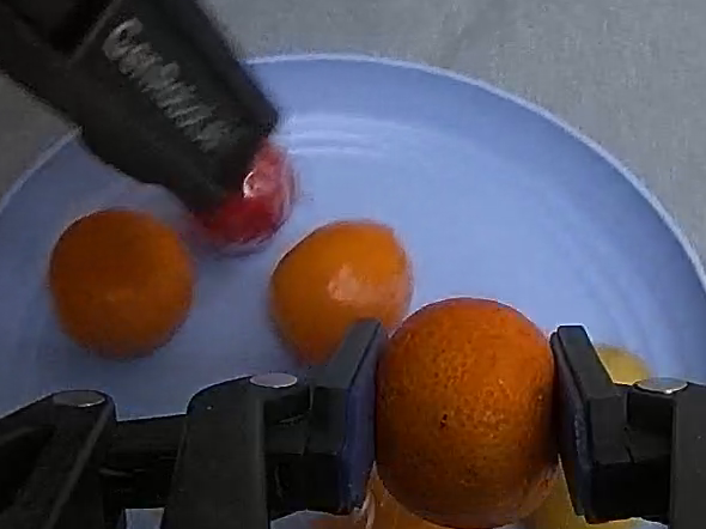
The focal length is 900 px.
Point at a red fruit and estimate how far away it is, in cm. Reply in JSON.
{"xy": [255, 219], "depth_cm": 23.5}
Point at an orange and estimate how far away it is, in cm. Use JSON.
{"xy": [462, 408], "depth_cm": 11.6}
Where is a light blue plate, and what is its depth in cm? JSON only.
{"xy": [501, 202], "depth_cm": 26.3}
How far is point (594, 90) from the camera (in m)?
0.32
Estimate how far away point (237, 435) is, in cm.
8.3
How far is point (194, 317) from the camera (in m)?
0.23
